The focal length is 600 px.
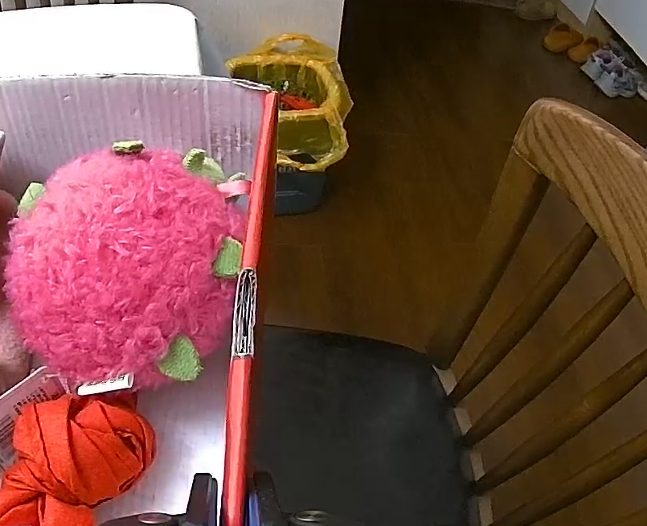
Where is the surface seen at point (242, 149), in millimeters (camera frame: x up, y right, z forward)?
(45, -31, 235)

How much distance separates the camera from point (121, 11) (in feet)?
1.55

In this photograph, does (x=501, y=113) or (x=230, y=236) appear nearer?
(x=230, y=236)

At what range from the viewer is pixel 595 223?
0.41 meters

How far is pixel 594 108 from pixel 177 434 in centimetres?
203.1

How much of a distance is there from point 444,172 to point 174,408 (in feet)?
4.40

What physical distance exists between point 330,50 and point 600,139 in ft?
3.27

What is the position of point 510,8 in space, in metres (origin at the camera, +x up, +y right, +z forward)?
(1.087, 0.820, 2.319)

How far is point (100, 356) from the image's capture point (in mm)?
179

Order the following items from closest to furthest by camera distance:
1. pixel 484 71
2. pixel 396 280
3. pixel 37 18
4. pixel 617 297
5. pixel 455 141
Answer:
pixel 617 297, pixel 37 18, pixel 396 280, pixel 455 141, pixel 484 71

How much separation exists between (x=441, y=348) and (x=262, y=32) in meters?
0.90

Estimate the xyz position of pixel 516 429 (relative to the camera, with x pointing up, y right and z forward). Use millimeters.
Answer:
(-265, 328, 940)

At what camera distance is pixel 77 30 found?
449 millimetres

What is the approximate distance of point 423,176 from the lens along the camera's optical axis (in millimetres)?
1478

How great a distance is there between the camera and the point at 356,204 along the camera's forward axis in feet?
4.51

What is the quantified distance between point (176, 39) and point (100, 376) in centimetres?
34.3

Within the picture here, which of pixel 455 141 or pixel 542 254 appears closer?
pixel 542 254

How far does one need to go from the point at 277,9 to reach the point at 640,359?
1092 mm

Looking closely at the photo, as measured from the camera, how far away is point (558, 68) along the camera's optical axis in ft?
6.66

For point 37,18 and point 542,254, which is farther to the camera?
point 542,254

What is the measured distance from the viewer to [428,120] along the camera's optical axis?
1646mm

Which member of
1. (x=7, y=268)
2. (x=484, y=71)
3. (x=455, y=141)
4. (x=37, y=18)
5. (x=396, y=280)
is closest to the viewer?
(x=7, y=268)

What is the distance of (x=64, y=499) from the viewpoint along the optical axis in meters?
0.18
